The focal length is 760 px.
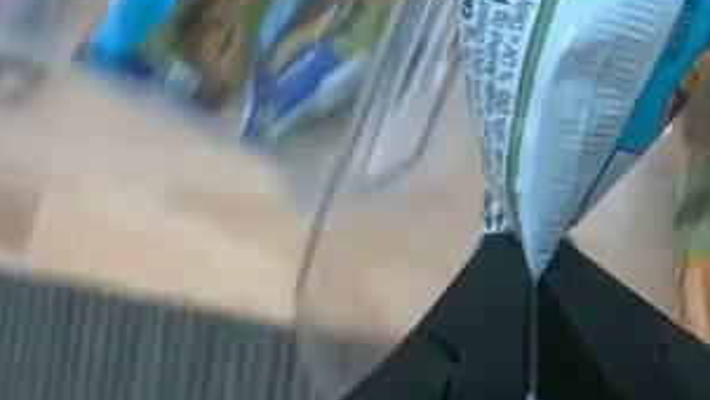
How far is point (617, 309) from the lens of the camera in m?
0.08

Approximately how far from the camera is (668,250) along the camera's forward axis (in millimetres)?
246

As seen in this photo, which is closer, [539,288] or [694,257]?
[539,288]

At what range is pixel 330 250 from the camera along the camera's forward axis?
0.30 metres

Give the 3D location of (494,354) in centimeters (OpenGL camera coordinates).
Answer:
(1.3, -1.4, -6.9)

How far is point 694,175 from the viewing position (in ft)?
0.73

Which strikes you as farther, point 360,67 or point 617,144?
point 360,67

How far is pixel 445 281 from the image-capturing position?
28.0 centimetres

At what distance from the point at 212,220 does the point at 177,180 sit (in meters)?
0.02

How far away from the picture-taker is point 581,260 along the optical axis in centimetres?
9.3

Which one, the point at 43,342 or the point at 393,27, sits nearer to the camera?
the point at 393,27

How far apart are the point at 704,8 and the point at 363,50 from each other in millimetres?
182

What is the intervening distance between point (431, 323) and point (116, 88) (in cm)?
29.5

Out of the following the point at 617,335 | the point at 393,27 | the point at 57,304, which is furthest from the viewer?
the point at 57,304

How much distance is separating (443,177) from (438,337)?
0.690 ft

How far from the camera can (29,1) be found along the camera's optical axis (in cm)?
35.3

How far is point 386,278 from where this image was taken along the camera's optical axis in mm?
290

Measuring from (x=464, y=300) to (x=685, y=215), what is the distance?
0.542 ft

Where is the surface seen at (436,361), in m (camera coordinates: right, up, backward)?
(0.007, -0.014, -0.069)

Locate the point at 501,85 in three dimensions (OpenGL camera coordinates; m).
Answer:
(0.019, 0.014, -0.094)

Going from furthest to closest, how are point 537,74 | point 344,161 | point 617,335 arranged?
point 344,161 → point 537,74 → point 617,335

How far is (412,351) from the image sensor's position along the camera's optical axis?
7.1 centimetres

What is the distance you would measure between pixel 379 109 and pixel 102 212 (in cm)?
13.5
